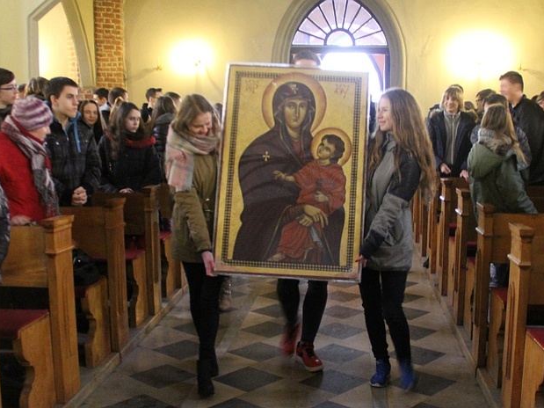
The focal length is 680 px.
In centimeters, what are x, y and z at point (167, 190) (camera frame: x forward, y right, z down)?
(537, -83, -11)

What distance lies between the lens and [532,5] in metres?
11.8

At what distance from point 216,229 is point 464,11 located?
9.92 m

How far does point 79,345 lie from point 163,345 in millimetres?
570

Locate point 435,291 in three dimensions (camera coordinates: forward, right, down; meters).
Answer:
(5.74, 1.37, 0.74)

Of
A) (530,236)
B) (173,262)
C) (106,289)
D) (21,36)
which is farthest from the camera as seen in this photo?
(21,36)

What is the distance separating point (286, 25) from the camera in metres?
12.2

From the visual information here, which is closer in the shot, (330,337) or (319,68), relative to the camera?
(319,68)

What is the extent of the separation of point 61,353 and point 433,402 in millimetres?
1963

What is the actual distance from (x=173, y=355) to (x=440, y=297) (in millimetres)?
2305

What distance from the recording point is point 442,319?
508cm

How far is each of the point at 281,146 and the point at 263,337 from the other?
69.8 inches

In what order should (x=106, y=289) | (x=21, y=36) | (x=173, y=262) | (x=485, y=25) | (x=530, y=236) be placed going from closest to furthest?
(x=530, y=236)
(x=106, y=289)
(x=173, y=262)
(x=21, y=36)
(x=485, y=25)

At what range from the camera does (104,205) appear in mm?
4071

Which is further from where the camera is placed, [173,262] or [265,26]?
[265,26]

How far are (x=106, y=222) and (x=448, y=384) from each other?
2208mm

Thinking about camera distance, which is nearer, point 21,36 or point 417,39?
point 21,36

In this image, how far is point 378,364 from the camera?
3826 mm

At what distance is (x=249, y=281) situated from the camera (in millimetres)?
6204

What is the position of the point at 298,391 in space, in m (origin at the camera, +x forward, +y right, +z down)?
(3.76, 0.15, 1.04)

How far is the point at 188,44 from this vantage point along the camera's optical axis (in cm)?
1229

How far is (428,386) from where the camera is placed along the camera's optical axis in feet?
12.6

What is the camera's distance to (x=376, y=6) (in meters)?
12.1
